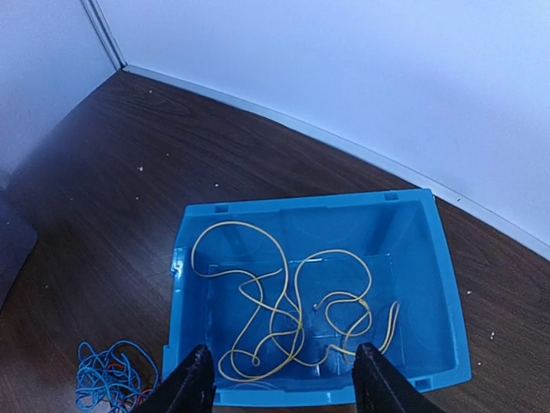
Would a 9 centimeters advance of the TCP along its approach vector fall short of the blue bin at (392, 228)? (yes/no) Yes
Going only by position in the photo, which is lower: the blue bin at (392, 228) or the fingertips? The fingertips
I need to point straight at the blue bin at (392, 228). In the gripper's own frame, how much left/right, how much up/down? Right by 10.1 centimeters; down by 3.4 centimeters
